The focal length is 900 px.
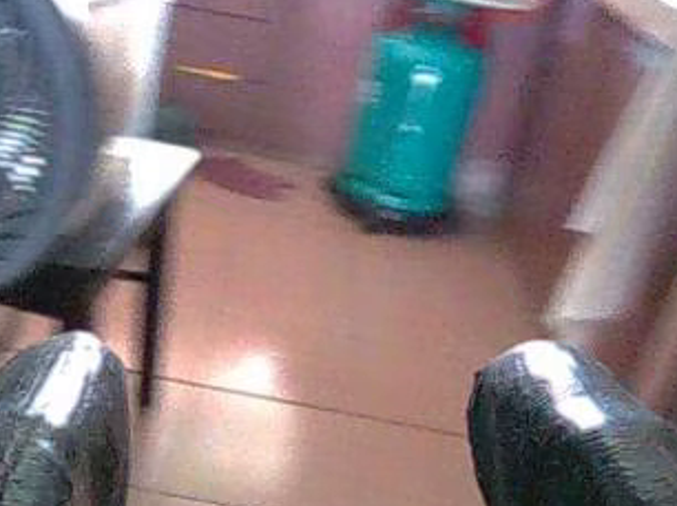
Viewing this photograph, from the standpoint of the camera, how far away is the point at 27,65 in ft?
1.543

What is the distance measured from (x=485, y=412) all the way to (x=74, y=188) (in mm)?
427

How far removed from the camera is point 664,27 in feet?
4.483

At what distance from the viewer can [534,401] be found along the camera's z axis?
8.6cm

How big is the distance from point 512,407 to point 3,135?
1.446 feet

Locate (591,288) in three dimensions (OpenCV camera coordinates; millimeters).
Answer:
(343, 51, 1273)

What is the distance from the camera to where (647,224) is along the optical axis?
123.5 centimetres

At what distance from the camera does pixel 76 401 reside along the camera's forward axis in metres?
0.078

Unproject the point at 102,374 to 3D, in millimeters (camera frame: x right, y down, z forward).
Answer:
(-24, 12, 87)

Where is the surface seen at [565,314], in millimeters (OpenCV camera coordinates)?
(316, 90, 1304)

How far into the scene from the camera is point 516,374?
9.2 cm

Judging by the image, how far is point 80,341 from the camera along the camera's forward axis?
3.56 inches

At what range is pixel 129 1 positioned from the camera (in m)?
0.912

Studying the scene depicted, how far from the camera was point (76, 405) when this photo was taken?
0.255ft
